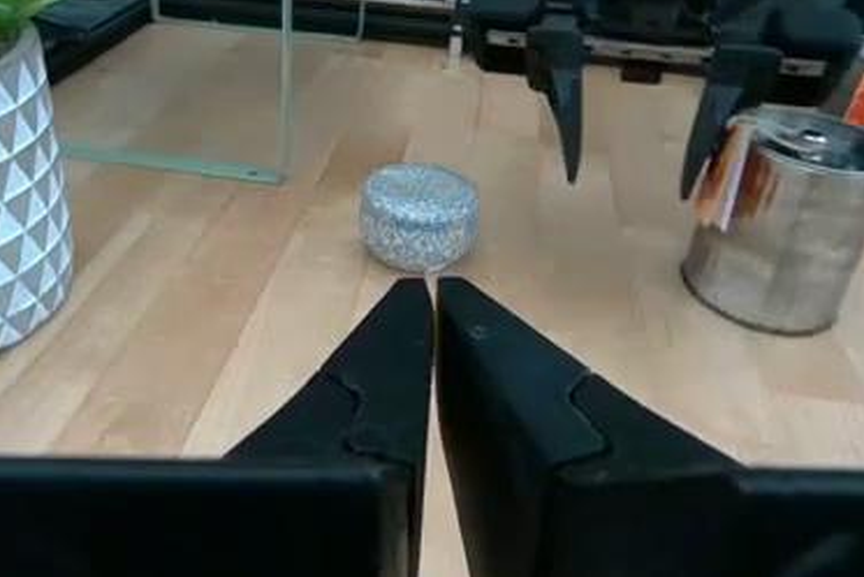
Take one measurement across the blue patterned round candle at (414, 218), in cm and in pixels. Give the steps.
Actual size: about 5.9 cm
Edges: (360, 218), (476, 218)
Apparent size = 476 - 360 = 116 px
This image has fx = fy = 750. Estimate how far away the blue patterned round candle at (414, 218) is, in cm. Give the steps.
Depth = focal length * actual size / apparent size = 750 * 5.9 / 116 = 38.1 cm
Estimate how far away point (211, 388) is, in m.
0.306
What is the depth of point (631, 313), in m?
0.367
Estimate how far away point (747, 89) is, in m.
0.367
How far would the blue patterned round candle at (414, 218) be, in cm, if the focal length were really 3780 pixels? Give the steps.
Depth = focal length * actual size / apparent size = 3780 * 5.9 / 116 = 192.3 cm
